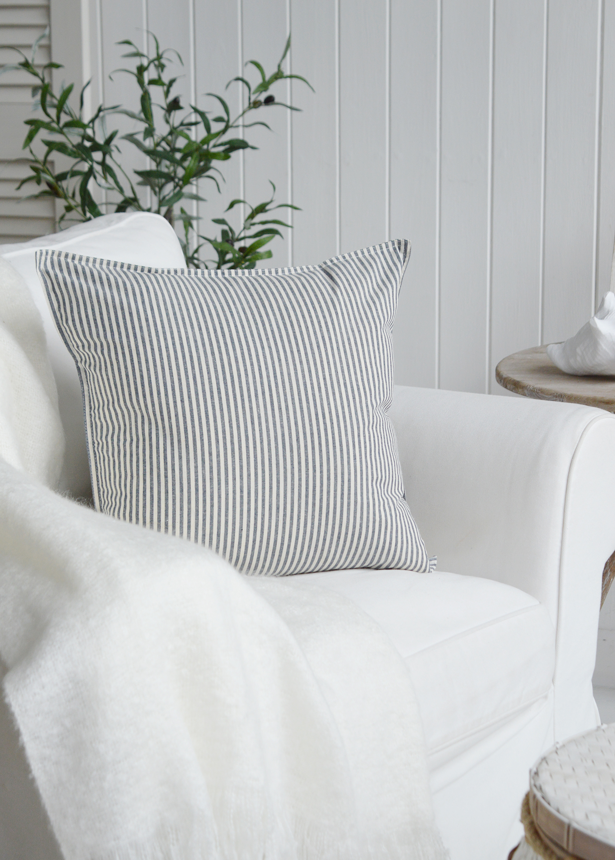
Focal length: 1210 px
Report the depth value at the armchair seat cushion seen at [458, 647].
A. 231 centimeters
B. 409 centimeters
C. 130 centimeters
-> C
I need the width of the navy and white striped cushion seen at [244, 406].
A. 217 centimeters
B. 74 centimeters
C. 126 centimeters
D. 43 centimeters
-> D
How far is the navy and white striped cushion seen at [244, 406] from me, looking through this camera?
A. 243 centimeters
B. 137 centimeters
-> B
